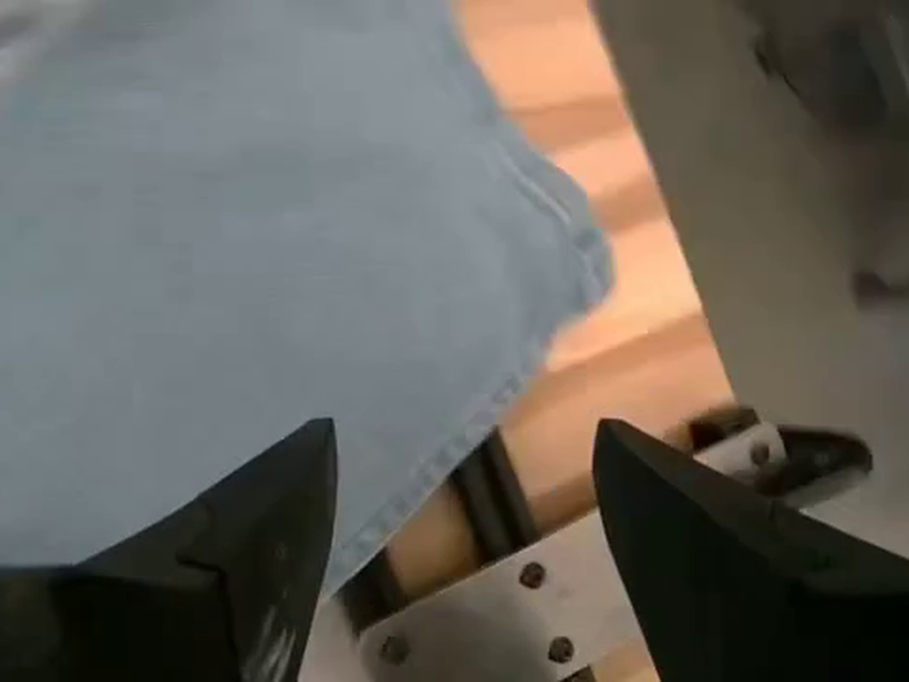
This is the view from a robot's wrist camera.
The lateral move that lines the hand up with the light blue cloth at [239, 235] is 74 millimeters to the left.
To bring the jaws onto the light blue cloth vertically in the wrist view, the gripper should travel 14 millimeters up.
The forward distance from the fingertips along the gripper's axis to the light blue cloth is 128 millimeters.
